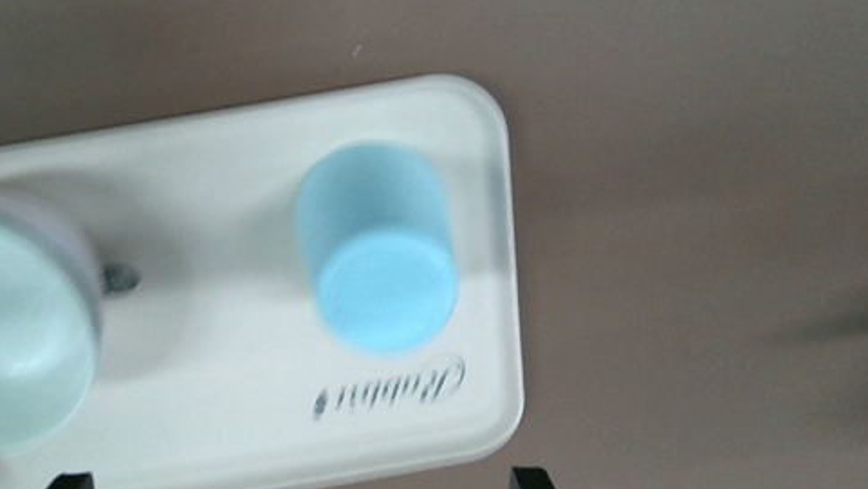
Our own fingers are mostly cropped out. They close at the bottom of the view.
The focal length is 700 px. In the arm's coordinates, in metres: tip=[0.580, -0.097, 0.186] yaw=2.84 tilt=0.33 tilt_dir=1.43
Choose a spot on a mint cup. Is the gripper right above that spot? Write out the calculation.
Mint cup: at (370, 202)
Going straight down, the gripper lands at: (304, 203)
Error right in the picture ≈ 0.027 m
Error up in the picture ≈ 0.016 m
Picture right, in the arm's axes = (cos(yaw), sin(yaw)) = (cos(2.84), sin(2.84)) = (-0.955, 0.297)
Picture up, in the arm's axes = (-sin(yaw), cos(yaw)) = (-0.297, -0.955)
Move = error right × picture right + error up × picture up = 0.027 × (-0.955, 0.297) + 0.016 × (-0.297, -0.955) = (-0.031, -0.007) m
Target = tip + move = (0.580, -0.097) + (-0.031, -0.007) = (0.549, -0.104) m
Distance to move = √((-0.031)² + (-0.007)²) = 0.032 m
Lined up (within 0.02 m)? 0.032 ≥ 0.02, so no
